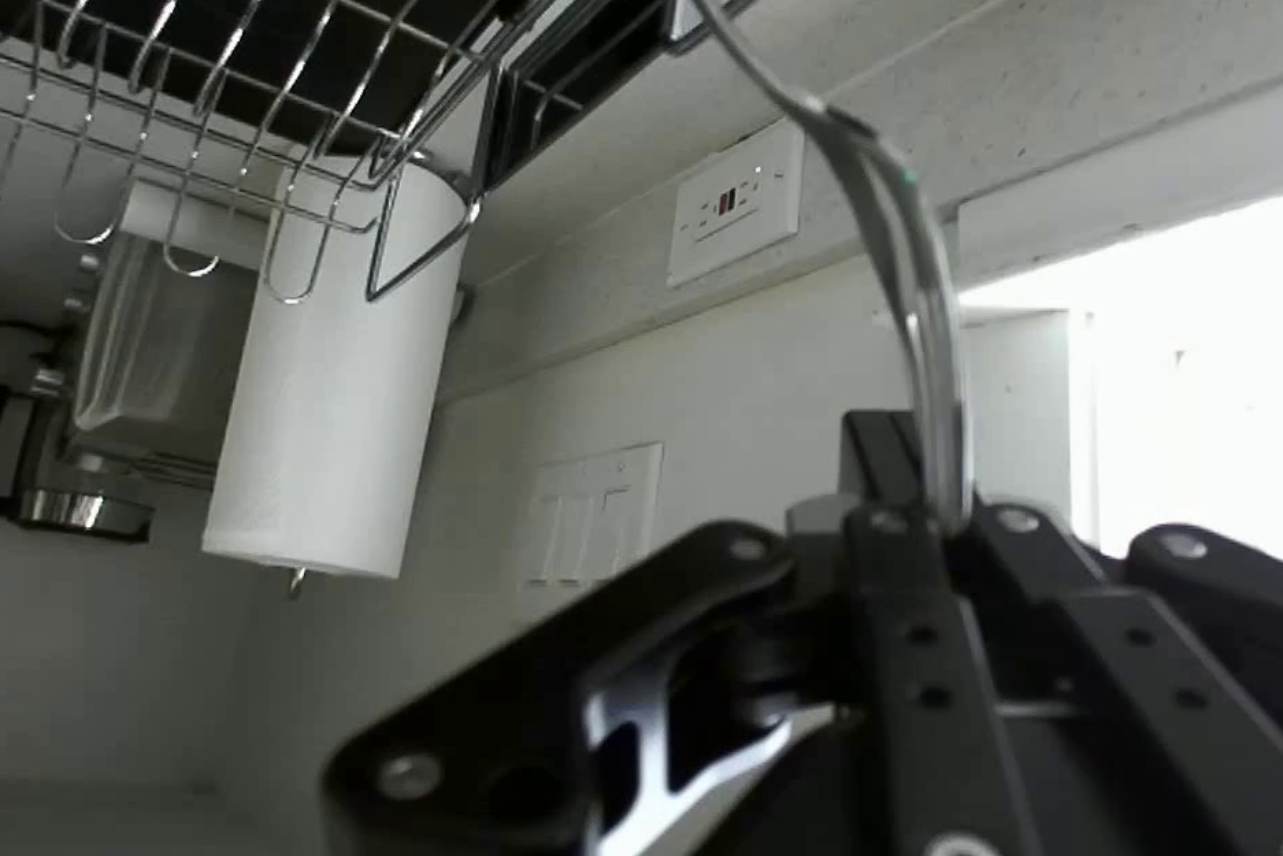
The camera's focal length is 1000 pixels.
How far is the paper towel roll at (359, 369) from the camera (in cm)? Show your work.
Actual size: about 12.8 cm
Edge pixels: (244, 345), (437, 386)
Size in pixels = sqrt((437 - 244)^2 + (386 - 345)^2) = 197 px
Distance from the camera = focal length * actual size / size in pixels = 1000 * 12.8 / 197 = 65.0 cm
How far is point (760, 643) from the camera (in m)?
0.12
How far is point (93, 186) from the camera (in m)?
0.80
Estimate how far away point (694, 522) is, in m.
0.61
